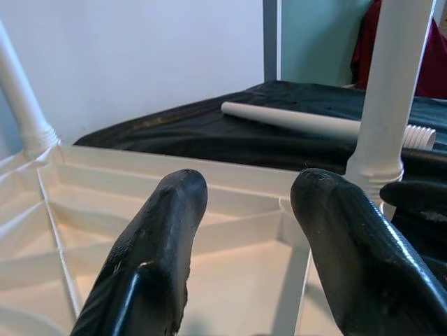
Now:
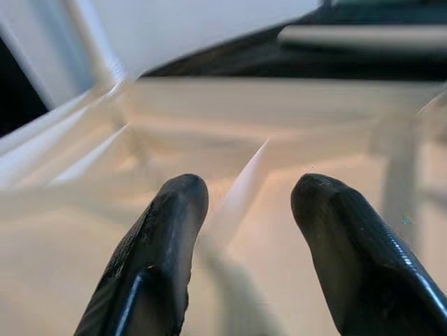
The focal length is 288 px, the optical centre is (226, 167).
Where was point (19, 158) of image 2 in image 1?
out of view
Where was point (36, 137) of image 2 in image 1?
out of view
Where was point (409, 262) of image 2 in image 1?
on the gripper
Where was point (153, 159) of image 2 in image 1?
[70, 239]
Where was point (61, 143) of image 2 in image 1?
out of view
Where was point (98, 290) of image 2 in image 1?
on the gripper
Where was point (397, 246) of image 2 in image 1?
on the gripper
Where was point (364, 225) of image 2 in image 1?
on the gripper
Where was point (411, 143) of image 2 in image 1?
hidden
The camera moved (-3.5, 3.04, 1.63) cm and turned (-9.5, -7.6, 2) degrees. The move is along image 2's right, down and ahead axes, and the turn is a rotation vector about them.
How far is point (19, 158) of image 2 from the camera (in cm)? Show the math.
In image 1: out of view, so can't triangulate
Depth ≈ 27.0 cm
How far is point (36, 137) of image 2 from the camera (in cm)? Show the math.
In image 1: out of view, so can't triangulate
Depth ≈ 28.8 cm
